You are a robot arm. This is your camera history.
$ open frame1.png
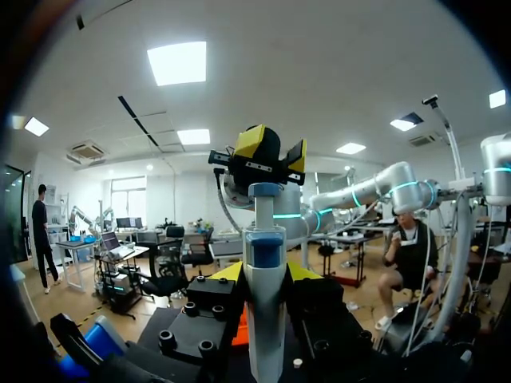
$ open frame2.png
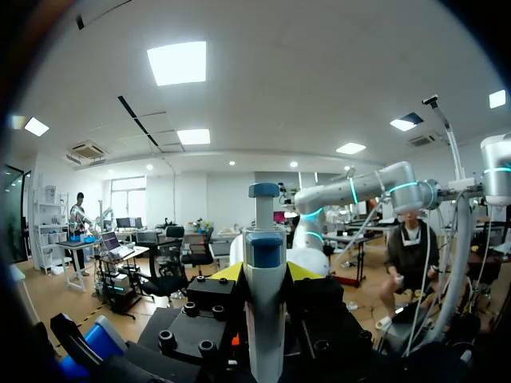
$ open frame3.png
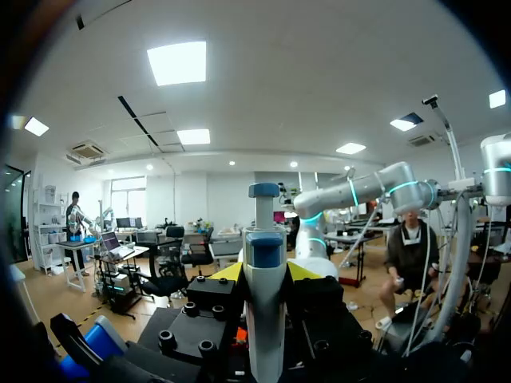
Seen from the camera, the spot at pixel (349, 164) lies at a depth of 17.1 ft.
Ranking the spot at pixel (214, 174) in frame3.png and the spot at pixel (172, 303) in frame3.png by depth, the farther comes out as the spot at pixel (214, 174) in frame3.png.
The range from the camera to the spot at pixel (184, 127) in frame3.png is 8.1 ft.
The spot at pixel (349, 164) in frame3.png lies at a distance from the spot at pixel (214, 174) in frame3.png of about 14.9 ft.
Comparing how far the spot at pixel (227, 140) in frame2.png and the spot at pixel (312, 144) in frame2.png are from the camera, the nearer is the spot at pixel (227, 140) in frame2.png.
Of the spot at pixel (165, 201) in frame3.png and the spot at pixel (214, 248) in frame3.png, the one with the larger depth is the spot at pixel (165, 201) in frame3.png.
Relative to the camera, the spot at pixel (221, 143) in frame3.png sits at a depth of 11.3 ft.
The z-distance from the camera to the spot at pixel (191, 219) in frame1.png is 15.7 ft.
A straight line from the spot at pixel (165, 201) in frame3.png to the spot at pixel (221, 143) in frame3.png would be 9.1 ft long.
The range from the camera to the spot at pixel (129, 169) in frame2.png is 11.9 ft.
